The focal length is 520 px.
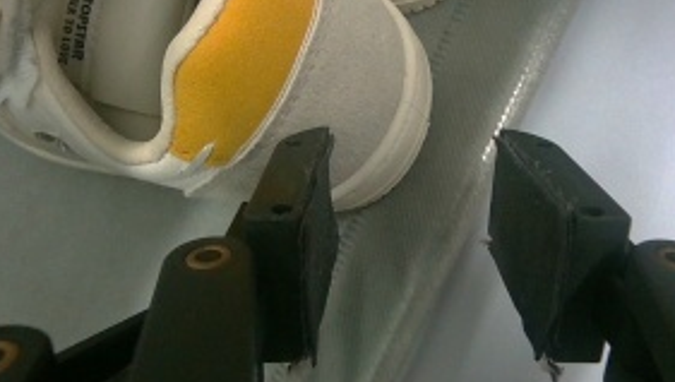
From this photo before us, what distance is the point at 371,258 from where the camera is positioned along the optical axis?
0.14 m

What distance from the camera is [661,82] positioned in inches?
4.71

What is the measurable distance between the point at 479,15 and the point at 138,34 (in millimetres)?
86

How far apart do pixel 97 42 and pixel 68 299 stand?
0.343 feet

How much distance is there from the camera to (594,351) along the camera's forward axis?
77mm

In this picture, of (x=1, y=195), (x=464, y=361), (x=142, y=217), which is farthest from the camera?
(x=1, y=195)

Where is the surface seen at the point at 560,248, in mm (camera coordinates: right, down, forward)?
(31, 8, 71)

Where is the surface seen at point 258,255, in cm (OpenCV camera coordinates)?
(-1.1, 0.9, 7.3)

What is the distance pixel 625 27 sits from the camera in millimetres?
124

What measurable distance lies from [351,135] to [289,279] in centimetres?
3.4

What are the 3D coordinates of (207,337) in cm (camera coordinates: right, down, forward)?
(-1.4, 1.6, 5.8)

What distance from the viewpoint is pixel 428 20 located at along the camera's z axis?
5.57 inches

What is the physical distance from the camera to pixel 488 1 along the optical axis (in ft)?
0.45

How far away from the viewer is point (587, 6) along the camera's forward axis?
0.13 metres

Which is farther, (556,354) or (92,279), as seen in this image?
(92,279)

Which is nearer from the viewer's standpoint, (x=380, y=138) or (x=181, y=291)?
(x=181, y=291)

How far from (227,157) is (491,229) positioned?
0.168 feet

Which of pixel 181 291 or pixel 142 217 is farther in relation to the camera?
pixel 142 217

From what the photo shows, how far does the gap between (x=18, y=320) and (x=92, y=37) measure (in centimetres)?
12.3

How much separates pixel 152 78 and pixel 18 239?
0.12 metres

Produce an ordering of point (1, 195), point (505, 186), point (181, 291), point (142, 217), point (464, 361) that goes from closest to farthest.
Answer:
point (181, 291) → point (505, 186) → point (464, 361) → point (142, 217) → point (1, 195)

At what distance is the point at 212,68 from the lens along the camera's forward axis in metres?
0.08

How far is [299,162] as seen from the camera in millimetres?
83
